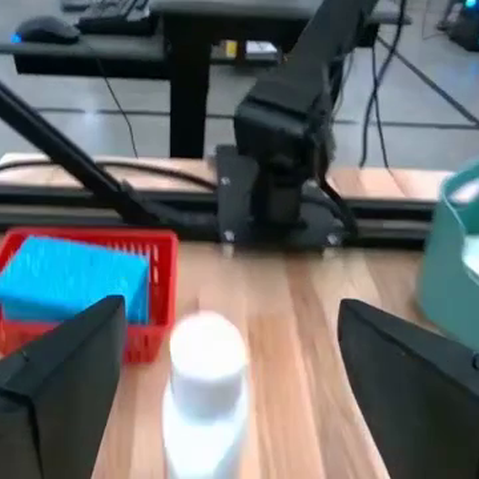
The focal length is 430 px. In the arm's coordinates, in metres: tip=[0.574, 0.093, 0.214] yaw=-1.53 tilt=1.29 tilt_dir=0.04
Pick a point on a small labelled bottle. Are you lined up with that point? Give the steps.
Small labelled bottle: pixel (205, 401)
Going straight down, the gripper lands at: (218, 457)
Error right in the picture: about -0.006 m
Error up in the picture: about 0.009 m
Picture right, in the arm's axes = (cos(yaw), sin(yaw)) = (cos(-1.53), sin(-1.53)) = (0.041, -0.999)
Picture up, in the arm's axes = (-sin(yaw), cos(yaw)) = (0.999, 0.041)
Move = error right * picture right + error up * picture up = -0.006 * (0.041, -0.999) + 0.009 * (0.999, 0.041) = (0.009, 0.006) m
Goal = tip + move = (0.574, 0.093) + (0.009, 0.006) = (0.583, 0.099) m
Distance to move = sqrt(0.009^2 + 0.006^2) = 0.011 m
Lined up (within 0.02 m)? 0.011 < 0.02, so yes
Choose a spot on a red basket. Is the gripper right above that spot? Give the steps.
Red basket: pixel (9, 334)
Going straight down, the gripper lands at: (218, 457)
Error right in the picture: about -0.143 m
Error up in the picture: about 0.140 m
Picture right, in the arm's axes = (cos(yaw), sin(yaw)) = (cos(-1.53), sin(-1.53)) = (0.041, -0.999)
Picture up, in the arm's axes = (-sin(yaw), cos(yaw)) = (0.999, 0.041)
Move = error right * picture right + error up * picture up = -0.143 * (0.041, -0.999) + 0.140 * (0.999, 0.041) = (0.134, 0.149) m
Goal = tip + move = (0.574, 0.093) + (0.134, 0.149) = (0.708, 0.242) m
Distance to move = sqrt(0.134^2 + 0.149^2) = 0.200 m
Lined up (within 0.02 m)? 0.200 >= 0.02, so no
